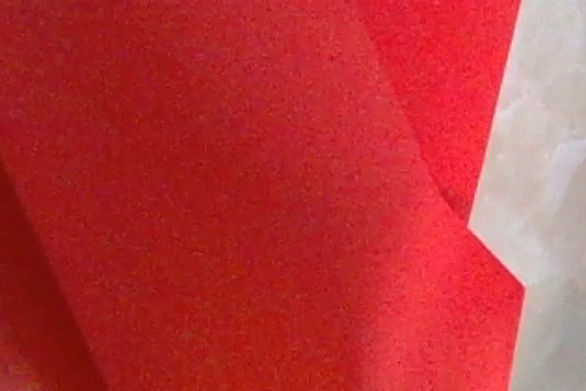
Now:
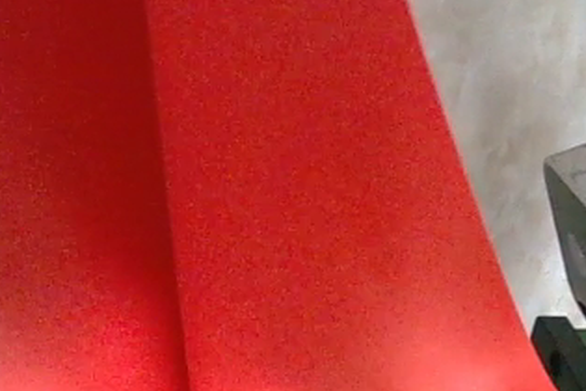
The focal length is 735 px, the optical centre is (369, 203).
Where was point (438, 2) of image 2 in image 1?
out of view
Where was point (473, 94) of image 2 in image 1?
out of view
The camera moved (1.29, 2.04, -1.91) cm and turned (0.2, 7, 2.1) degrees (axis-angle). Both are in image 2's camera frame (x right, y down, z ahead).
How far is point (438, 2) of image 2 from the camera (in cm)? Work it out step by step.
Match in image 1: out of view, so can't triangulate
Depth ~ 16.5 cm
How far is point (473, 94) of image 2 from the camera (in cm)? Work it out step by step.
Match in image 1: out of view, so can't triangulate
Depth ~ 19.3 cm
